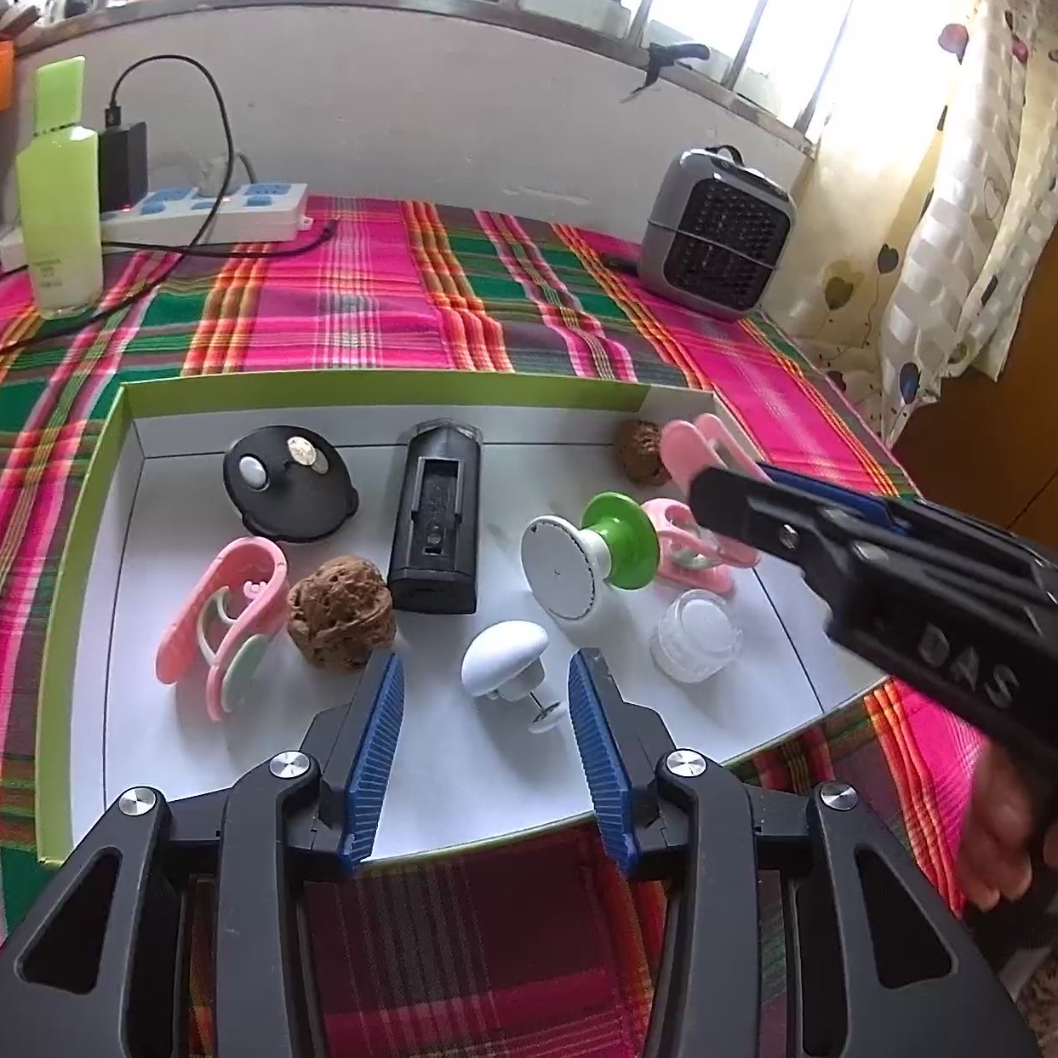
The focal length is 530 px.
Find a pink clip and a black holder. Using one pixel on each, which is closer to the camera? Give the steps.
Pink clip: at (222, 616), depth ≈ 12.3 cm
Black holder: at (437, 531), depth ≈ 15.0 cm
Depths: 12.3 < 15.0
Answer: pink clip
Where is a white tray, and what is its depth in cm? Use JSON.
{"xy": [94, 633], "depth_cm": 11.1}
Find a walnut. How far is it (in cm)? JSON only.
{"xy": [341, 612], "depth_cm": 12.3}
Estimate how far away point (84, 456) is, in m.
0.158
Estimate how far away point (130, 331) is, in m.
0.211
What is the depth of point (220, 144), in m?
0.358
